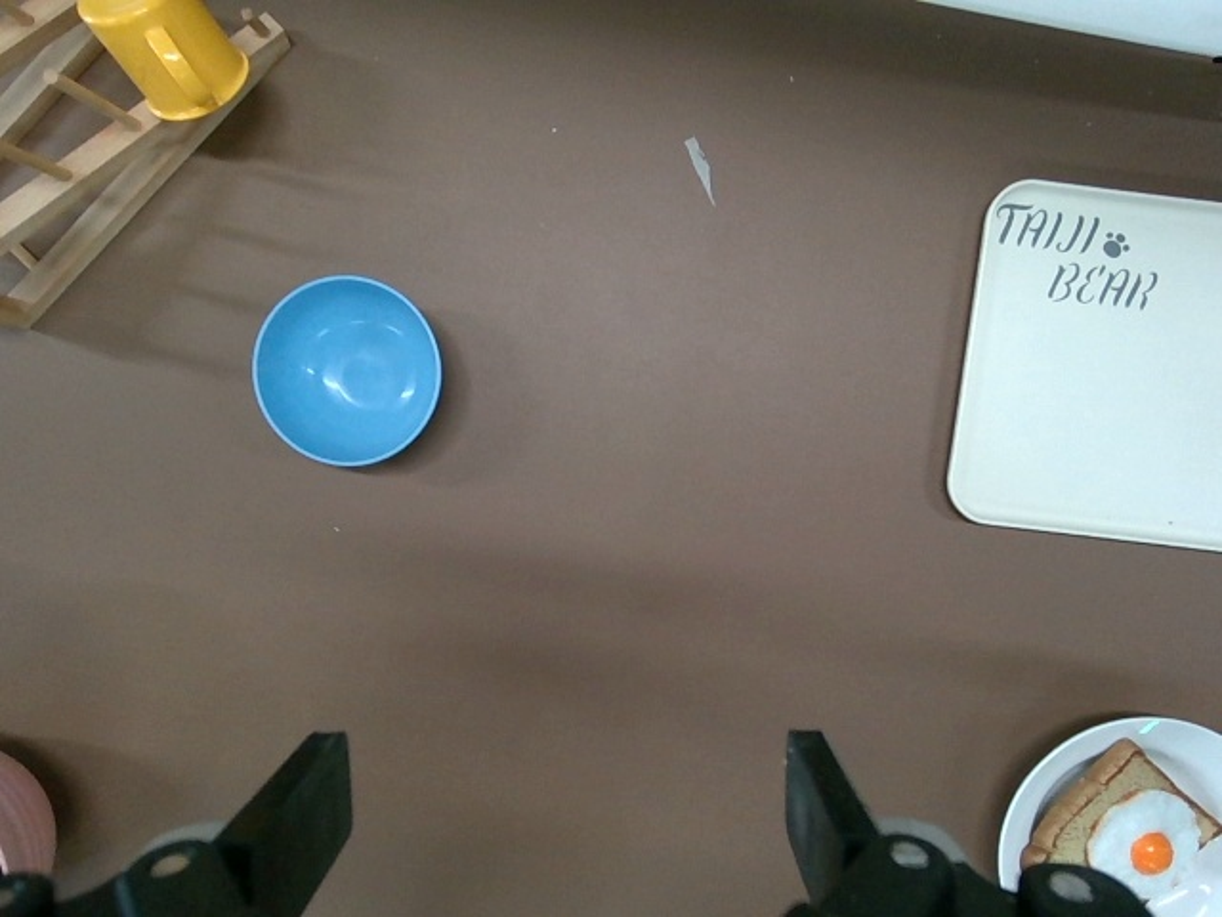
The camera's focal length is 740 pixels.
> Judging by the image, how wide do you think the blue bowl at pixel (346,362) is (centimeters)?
13.1
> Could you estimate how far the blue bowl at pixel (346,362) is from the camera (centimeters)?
55.5
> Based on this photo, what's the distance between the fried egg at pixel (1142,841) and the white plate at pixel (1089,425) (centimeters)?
31.6
